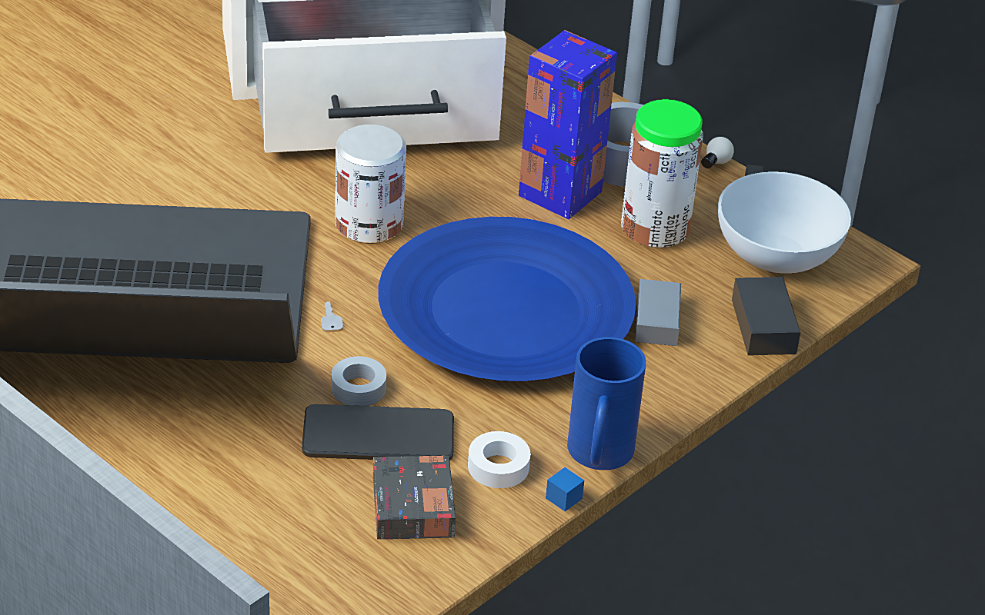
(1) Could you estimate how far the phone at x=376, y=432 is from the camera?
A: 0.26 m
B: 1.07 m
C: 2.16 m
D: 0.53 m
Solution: C: 2.16 m
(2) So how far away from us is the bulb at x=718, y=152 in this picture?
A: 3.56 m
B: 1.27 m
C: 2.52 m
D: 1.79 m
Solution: C: 2.52 m
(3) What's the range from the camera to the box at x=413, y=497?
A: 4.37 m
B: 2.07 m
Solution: B: 2.07 m
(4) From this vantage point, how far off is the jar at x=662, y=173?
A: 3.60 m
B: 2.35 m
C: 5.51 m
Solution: B: 2.35 m
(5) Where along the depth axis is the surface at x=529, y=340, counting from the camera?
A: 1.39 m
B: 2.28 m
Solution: B: 2.28 m
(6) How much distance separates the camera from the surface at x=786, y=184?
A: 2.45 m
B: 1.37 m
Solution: A: 2.45 m
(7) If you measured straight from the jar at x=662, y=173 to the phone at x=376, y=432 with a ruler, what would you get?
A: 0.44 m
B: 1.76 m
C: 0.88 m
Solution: A: 0.44 m
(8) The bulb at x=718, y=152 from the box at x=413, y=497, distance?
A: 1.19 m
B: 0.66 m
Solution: B: 0.66 m
